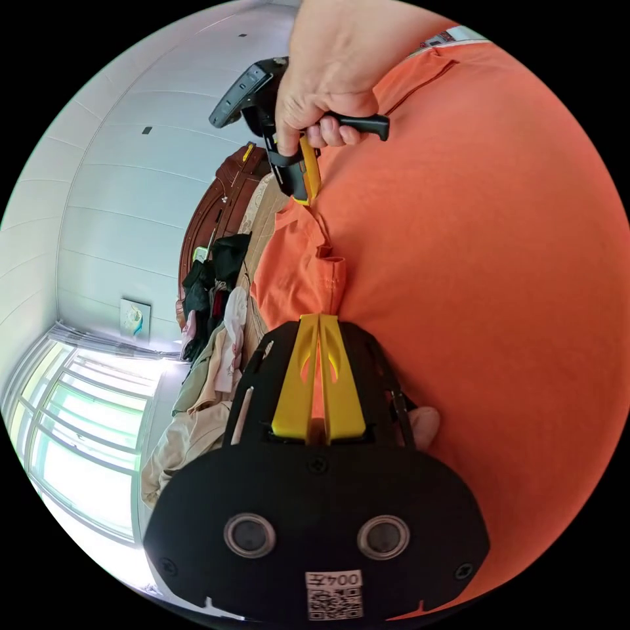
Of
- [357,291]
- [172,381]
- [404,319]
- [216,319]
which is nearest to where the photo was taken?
[404,319]

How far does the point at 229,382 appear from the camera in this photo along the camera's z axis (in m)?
0.524

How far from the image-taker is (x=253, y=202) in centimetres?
172.7

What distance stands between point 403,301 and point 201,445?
0.552 meters

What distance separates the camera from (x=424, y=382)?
110 mm

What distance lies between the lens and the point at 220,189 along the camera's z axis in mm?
1742

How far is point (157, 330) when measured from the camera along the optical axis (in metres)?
2.269

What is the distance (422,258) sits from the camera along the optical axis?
0.130 m

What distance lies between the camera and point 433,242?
0.122 m

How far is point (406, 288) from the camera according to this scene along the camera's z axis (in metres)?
0.139

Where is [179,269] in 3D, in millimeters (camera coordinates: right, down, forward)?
(-1812, -690, 1953)

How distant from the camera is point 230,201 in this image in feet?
5.675

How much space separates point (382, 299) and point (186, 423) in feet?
1.870

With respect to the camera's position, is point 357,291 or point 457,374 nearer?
point 457,374

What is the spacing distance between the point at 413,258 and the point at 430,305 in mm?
45

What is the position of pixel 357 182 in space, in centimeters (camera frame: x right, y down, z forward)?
(5.8, -20.9, 22.9)

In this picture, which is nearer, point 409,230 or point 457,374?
point 457,374

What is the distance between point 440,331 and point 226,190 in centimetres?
256.9

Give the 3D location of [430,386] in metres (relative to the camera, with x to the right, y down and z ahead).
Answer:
(0.073, 0.042, 0.106)

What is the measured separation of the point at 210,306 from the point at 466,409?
1845mm

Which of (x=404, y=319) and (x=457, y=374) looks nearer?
(x=457, y=374)

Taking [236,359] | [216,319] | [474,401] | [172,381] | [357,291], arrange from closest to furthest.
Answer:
[474,401]
[357,291]
[236,359]
[216,319]
[172,381]

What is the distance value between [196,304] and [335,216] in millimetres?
1695
